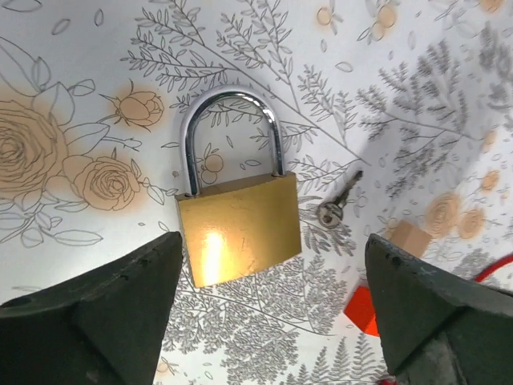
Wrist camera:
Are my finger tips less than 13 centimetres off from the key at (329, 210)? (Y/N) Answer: Y.
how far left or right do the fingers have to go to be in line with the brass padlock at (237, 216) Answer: 1.8 centimetres to the left.
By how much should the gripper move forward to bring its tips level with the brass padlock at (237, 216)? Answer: 2.6 centimetres.
